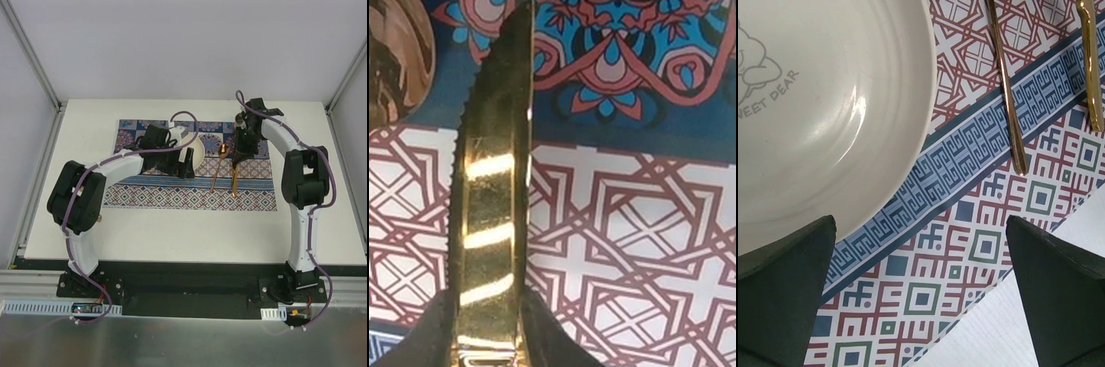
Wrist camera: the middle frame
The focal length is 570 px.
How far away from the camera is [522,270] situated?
5.24 inches

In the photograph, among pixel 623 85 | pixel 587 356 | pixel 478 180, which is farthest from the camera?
pixel 623 85

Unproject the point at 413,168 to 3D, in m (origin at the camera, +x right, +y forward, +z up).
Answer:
(-0.040, 0.164, 0.004)

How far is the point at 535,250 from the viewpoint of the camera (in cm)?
17.3

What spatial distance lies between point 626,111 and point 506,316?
5.8cm

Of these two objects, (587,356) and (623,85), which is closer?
(587,356)

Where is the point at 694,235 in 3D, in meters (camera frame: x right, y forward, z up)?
(0.038, 0.158, -0.014)

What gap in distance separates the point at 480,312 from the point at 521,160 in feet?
0.13

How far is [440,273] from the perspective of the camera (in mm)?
187

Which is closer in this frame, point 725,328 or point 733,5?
point 733,5

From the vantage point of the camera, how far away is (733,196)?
0.495 ft

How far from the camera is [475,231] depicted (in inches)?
4.95

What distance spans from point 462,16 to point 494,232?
53 mm

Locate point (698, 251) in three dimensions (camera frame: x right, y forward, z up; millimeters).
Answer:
(40, 161, -19)

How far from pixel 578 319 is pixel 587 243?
32mm

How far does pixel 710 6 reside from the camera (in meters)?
0.13

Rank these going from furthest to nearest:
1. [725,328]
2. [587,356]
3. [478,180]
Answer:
[725,328] → [478,180] → [587,356]

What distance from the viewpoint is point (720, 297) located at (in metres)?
0.17

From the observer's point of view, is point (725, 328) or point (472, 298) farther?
point (725, 328)

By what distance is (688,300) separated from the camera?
17.2cm

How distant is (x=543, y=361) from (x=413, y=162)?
8.8cm

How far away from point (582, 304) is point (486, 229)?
66 millimetres

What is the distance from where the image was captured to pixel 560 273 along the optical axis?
0.18m
